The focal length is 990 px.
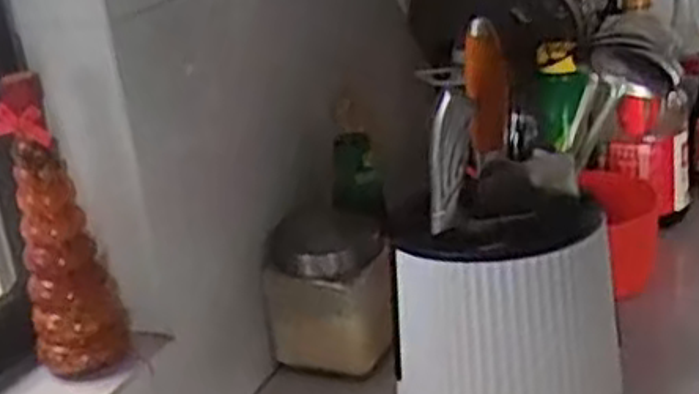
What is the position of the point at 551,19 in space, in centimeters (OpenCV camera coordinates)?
(24.3, -21.3, 119.3)

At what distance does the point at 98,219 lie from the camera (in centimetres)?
80.2

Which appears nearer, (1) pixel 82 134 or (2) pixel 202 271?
(1) pixel 82 134

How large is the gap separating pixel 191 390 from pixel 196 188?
2.511 ft

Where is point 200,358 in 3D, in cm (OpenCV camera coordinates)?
(-13.0, 14.1, 87.0)

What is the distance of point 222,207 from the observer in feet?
5.314

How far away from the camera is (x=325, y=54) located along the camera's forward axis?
141.2 centimetres

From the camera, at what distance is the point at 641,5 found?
3.716 ft

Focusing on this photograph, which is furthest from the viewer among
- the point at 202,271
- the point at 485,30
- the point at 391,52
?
the point at 391,52

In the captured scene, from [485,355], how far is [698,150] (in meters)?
0.594

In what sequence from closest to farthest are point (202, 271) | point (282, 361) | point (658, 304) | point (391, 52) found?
point (202, 271) < point (282, 361) < point (658, 304) < point (391, 52)

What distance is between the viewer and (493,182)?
77.5cm

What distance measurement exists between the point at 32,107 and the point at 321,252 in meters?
0.317

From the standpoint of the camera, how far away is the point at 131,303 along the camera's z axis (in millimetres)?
834

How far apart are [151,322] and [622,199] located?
53.8 centimetres

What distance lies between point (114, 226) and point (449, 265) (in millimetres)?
273

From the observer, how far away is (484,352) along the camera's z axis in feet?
2.566

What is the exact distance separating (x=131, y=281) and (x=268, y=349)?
0.604 feet

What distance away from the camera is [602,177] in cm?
106.9

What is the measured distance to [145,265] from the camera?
2.701 feet

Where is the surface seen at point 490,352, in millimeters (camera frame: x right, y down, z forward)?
(110, 121, 782)

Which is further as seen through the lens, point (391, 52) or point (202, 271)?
point (391, 52)

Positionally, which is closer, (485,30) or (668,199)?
(485,30)
